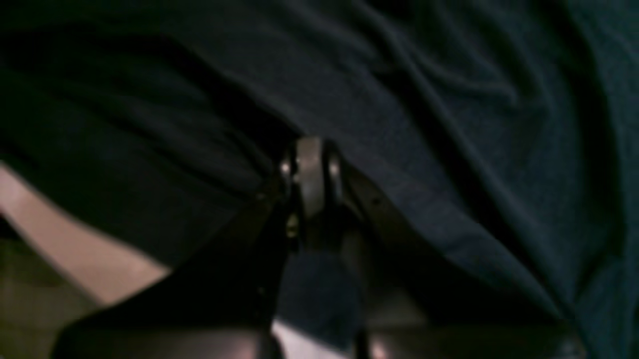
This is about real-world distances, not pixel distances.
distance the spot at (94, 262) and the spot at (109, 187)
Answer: 45 millimetres
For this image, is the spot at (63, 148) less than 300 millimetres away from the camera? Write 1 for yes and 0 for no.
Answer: 1
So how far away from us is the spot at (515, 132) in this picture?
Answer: 160 millimetres
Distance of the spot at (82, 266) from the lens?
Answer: 159 millimetres
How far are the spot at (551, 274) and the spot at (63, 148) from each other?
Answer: 292 millimetres
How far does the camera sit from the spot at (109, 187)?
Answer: 160 millimetres
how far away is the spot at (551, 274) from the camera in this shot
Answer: 150 millimetres
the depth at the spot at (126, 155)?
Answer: 163 millimetres
